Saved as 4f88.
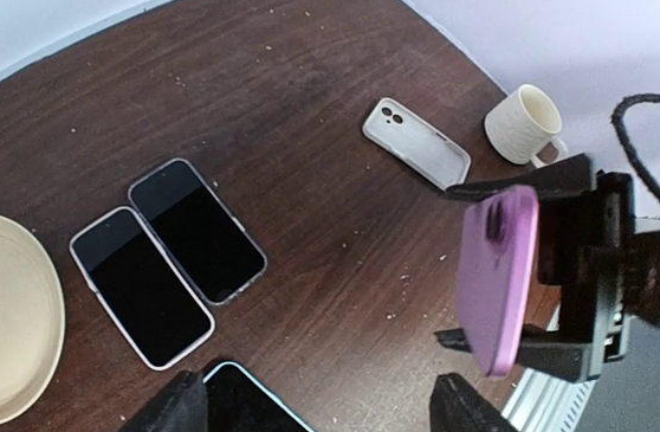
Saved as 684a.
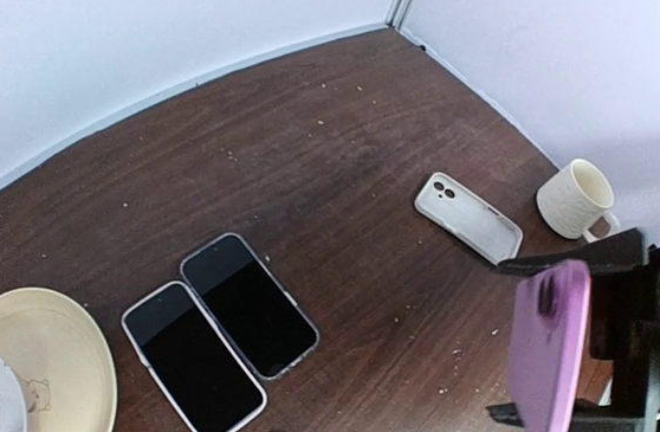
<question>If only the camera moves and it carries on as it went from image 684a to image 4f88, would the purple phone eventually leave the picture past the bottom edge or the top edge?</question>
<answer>the top edge</answer>
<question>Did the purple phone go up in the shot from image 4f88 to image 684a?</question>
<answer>no</answer>
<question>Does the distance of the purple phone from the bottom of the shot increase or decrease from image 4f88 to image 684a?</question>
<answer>decrease</answer>
